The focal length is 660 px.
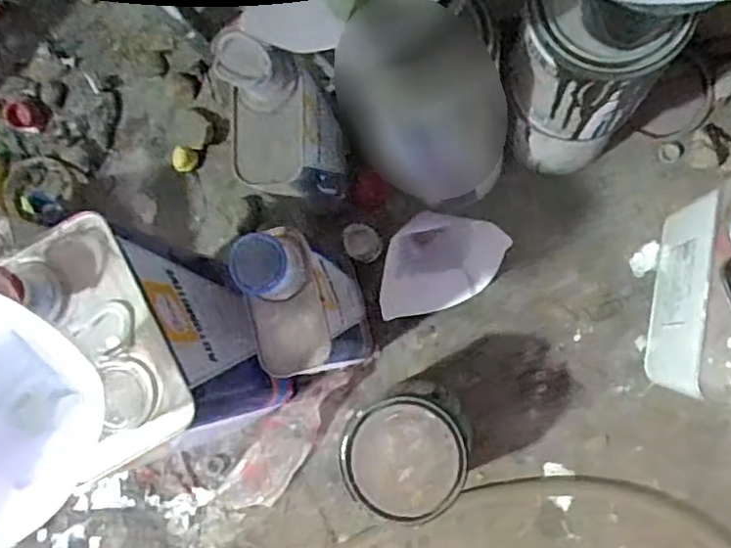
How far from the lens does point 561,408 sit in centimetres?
65.4

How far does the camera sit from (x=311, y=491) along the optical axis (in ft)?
2.305

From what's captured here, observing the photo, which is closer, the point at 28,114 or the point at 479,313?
the point at 479,313

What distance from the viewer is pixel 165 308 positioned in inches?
18.92

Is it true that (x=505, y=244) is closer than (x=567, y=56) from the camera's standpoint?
No

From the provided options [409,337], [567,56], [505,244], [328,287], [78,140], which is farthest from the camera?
[78,140]

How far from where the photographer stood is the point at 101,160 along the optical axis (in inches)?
30.14

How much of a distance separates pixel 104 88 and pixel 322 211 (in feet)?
1.005

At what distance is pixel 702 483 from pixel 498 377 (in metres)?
0.224

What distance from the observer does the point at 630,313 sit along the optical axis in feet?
2.100

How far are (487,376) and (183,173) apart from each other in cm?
39.2

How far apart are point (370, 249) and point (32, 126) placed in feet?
1.332

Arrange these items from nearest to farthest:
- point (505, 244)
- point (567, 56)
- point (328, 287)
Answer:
1. point (567, 56)
2. point (328, 287)
3. point (505, 244)

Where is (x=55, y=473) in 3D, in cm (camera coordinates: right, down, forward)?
(-17.5, 11.3, 38.8)

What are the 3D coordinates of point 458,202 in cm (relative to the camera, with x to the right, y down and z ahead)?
(9.5, -7.4, 66.9)

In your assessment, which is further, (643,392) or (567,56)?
(643,392)

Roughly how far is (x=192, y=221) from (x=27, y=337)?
1.263 feet

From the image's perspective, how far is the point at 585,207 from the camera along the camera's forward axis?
0.659m

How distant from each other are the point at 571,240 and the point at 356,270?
223 mm

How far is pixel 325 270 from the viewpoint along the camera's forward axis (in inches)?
22.32

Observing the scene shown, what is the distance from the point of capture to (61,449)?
0.392m

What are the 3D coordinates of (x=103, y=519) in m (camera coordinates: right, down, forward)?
(-0.280, 0.263, 0.730)

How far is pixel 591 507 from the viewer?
636 mm
